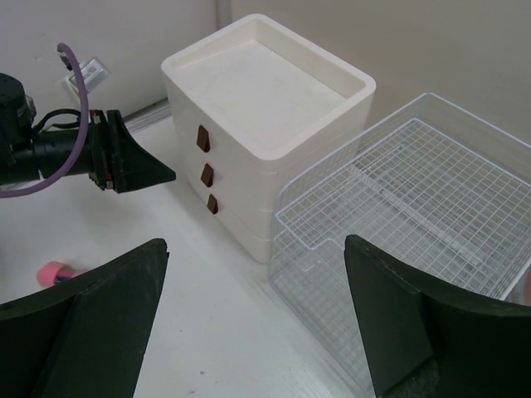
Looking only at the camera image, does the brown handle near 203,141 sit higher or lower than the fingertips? Higher
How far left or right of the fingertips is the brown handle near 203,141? Left by 83 mm
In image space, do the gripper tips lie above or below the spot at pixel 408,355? Above
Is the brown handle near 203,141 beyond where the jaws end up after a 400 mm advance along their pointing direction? No
